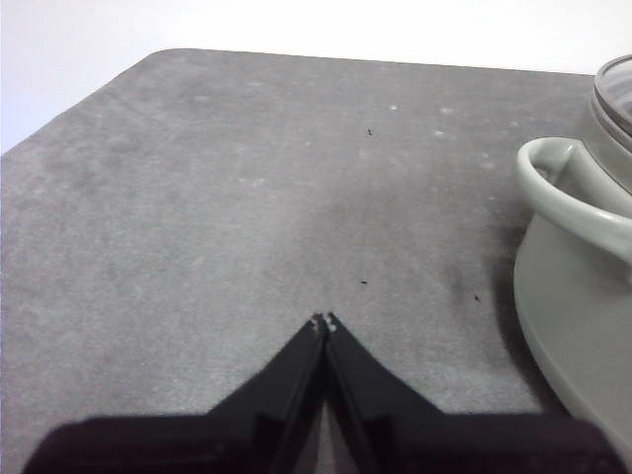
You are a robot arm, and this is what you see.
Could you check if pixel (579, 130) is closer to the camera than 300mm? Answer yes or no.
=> yes
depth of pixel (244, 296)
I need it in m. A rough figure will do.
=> Its depth is about 0.28m.
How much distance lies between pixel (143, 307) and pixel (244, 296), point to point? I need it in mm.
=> About 60mm, straight-line.
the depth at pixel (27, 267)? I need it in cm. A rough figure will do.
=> About 30cm from the camera.
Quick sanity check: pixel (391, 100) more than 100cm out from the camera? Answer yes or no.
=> no
